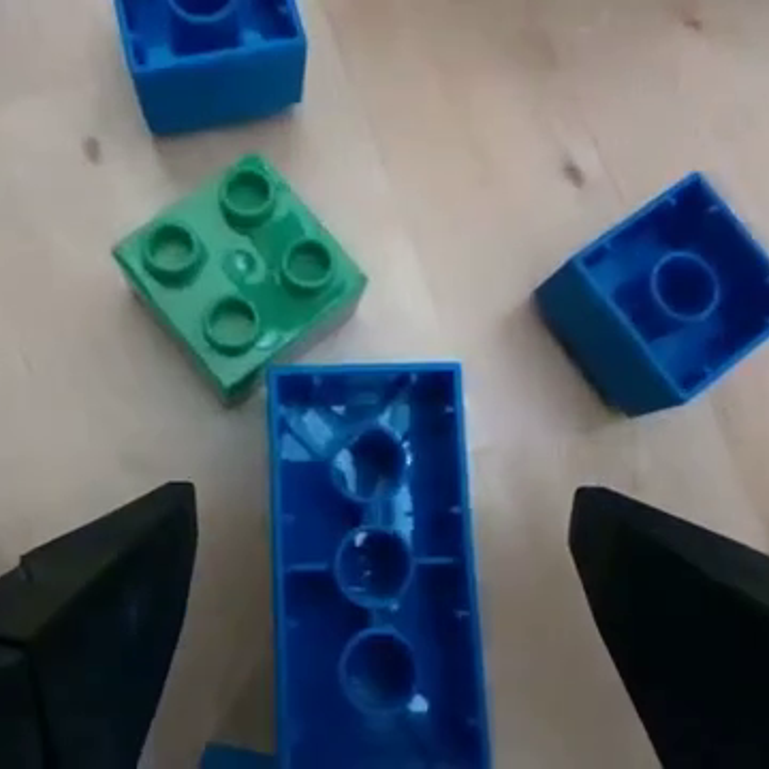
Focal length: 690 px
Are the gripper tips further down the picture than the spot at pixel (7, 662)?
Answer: No.
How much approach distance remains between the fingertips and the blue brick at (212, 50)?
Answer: Still 0.034 m.
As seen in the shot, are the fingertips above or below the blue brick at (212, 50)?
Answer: In the shot, the fingertips are below the blue brick at (212, 50).
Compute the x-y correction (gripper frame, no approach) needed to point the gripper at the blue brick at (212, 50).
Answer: Go 0.030 m to the left and 0.069 m up.
